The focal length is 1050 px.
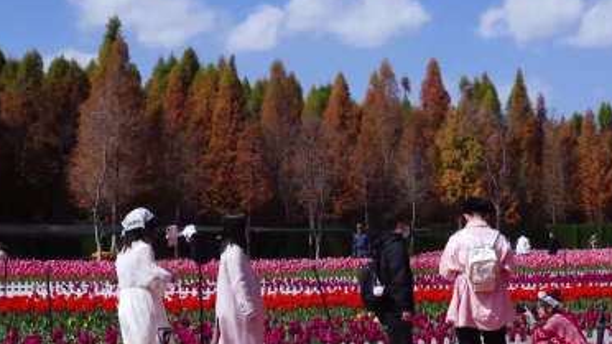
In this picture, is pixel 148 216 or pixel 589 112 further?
pixel 589 112

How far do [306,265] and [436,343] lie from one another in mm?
17569

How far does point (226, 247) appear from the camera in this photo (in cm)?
844

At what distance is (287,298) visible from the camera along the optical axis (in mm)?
14734

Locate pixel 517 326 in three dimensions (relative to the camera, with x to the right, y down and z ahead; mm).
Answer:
(2245, 1643, 10992)

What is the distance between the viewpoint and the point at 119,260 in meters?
7.88

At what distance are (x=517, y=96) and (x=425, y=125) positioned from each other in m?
10.4

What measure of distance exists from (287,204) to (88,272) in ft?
83.9

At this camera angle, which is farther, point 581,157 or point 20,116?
point 581,157

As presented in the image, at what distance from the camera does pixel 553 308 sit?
921 cm

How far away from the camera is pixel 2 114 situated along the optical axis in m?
47.1

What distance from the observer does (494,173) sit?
185 feet

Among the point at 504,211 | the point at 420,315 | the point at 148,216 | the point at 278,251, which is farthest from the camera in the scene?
the point at 504,211

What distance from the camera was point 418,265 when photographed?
28011 millimetres

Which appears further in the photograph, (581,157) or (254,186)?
(581,157)

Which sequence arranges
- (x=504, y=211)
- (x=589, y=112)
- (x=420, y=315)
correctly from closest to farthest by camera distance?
(x=420, y=315)
(x=504, y=211)
(x=589, y=112)

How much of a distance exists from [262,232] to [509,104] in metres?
25.2

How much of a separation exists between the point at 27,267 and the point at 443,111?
41.9 metres

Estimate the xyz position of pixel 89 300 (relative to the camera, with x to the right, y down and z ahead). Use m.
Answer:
(-2.91, 1.73, 14.31)

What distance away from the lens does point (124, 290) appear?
25.8 feet

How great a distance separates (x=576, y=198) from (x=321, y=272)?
4054 centimetres

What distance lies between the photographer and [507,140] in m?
57.2

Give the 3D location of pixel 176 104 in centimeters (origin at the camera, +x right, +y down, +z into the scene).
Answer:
(-647, -338, 5364)
